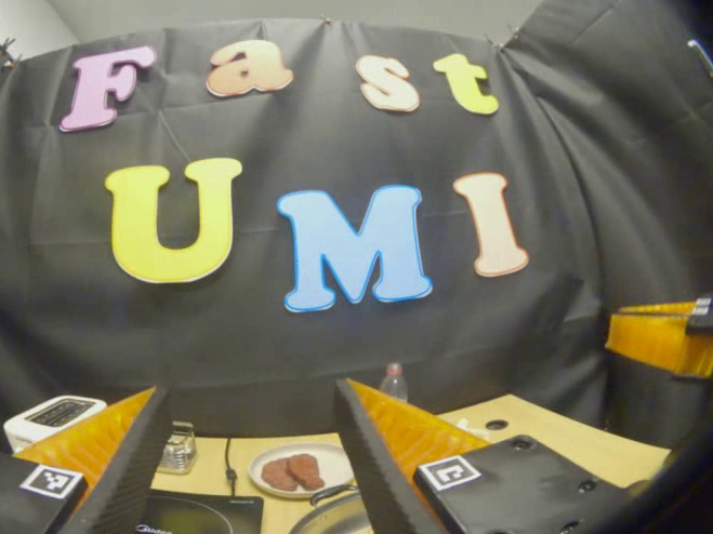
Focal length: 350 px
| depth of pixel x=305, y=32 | 95 centimeters |
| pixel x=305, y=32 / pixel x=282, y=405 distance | 133 centimeters |
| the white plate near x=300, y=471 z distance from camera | 57 centimeters |
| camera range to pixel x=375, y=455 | 9 centimeters |
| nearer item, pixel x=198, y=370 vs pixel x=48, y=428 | Pixel x=48, y=428 |
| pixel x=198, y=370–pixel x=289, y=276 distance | 34 centimeters |
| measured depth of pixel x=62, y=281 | 63 centimeters |
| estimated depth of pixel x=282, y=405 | 78 centimeters |
